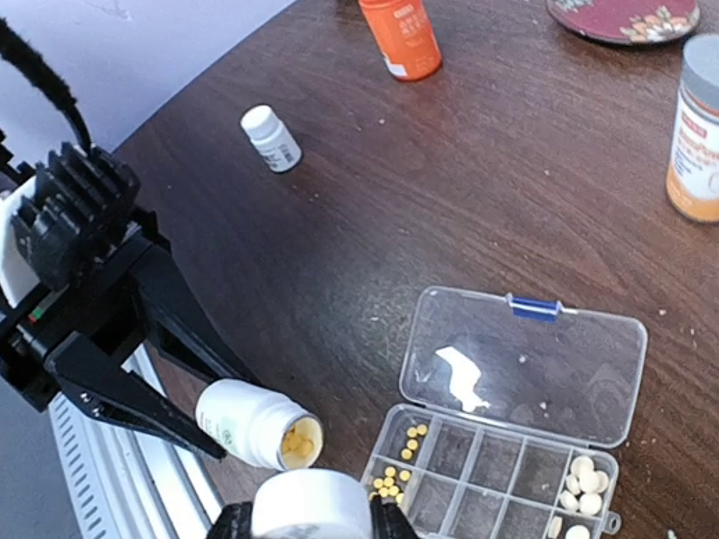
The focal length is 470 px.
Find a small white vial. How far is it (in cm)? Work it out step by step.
Position in the image: (267, 132)
Opposite edges: (256, 149), (285, 128)
Size in pixels = sqrt((285 - 256)^2 + (149 - 128)^2) = 36 px
Real size ≈ 3.2 cm
Distance from the camera = focal length * real size / size in pixels = 470 * 3.2 / 36 = 41.8 cm
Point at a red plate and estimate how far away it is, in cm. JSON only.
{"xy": [629, 7], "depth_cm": 33.4}
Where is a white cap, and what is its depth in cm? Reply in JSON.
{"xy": [312, 514], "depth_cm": 7.5}
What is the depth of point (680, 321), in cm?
20.6
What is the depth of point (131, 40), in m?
0.623
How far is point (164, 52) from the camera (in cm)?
66.0
